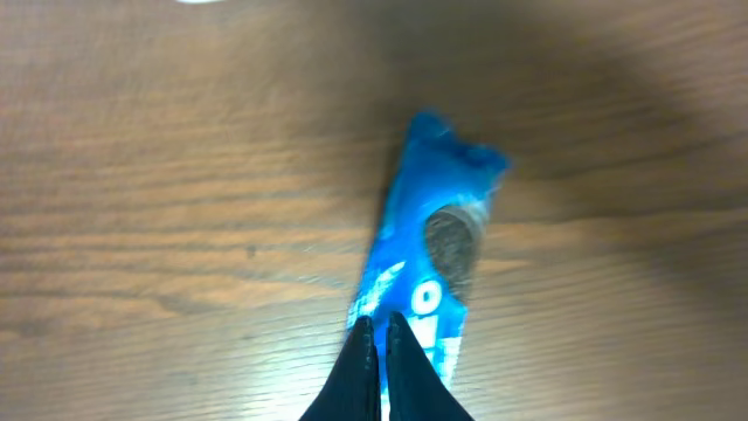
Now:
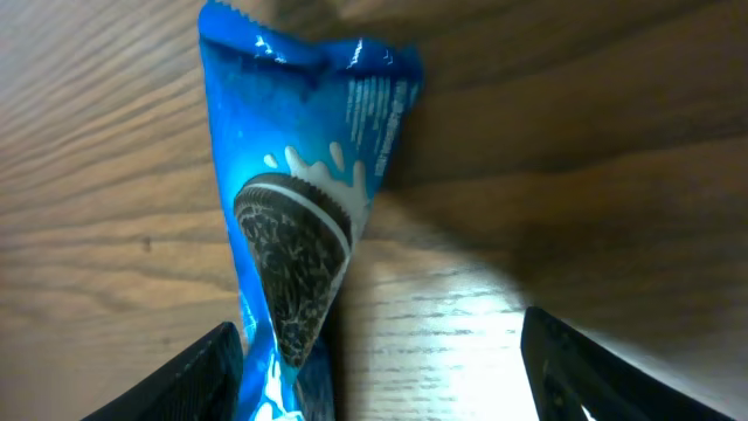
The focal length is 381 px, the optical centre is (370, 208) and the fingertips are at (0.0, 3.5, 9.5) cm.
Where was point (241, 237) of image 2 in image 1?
[417, 239]
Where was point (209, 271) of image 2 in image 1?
[318, 275]
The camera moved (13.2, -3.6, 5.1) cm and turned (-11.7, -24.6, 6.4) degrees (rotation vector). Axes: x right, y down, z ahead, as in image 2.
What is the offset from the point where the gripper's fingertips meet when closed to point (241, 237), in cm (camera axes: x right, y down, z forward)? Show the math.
Same point in image 1: (417, 239)
Lens distortion: small
Corrected for the turn = (417, 239) rotated by (11.7, 24.6, -6.4) degrees = (605, 142)
Shift in x = 605 − 241 = 364 px
Pixels from centre = 605 − 370 = 235 px
Depth = (focal length × move right − pixels from centre × move ahead) ÷ shift = (381 × 13.2 − 235 × 5.1) ÷ 364 = (5029.2 − 1198.5) ÷ 364 = 3830.7 ÷ 364 = 10.5 cm
Right of the camera = (x − centre x) × depth ÷ focal length = (241 − 370) × 10.5 ÷ 381 = -3.6 cm
Down from the camera = (y − centre y) × depth ÷ focal length = (237 − 208) × 10.5 ÷ 381 = 0.8 cm
From the fingertips = (right, down, depth) − fingertips = (-3.6, 0.8, 10.5) − (0.0, 3.5, 9.5) = (-3.6, -2.7, 1.0) cm
Between the fingers? no
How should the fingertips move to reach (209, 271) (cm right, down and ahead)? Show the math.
Same point in image 1: (318, 275)
Lens distortion: small
Corrected for the turn = (318, 275) rotated by (11.7, 24.6, -6.4) degrees = (489, 193)
Shift in x = 489 − 209 = 280 px
Pixels from centre = 489 − 370 = 119 px
Depth = (focal length × move right − pixels from centre × move ahead) ÷ shift = (381 × 13.2 − 119 × 5.1) ÷ 280 = (5029.2 − 606.9) ÷ 280 = 4422.3 ÷ 280 = 15.8 cm
Right of the camera = (x − centre x) × depth ÷ focal length = (209 − 370) × 15.8 ÷ 381 = -6.7 cm
Down from the camera = (y − centre y) × depth ÷ focal length = (271 − 208) × 15.8 ÷ 381 = 2.6 cm
From the fingertips = (right, down, depth) − fingertips = (-6.7, 2.6, 15.8) − (0.0, 3.5, 9.5) = (-6.7, -0.9, 6.3) cm
Between the fingers? no
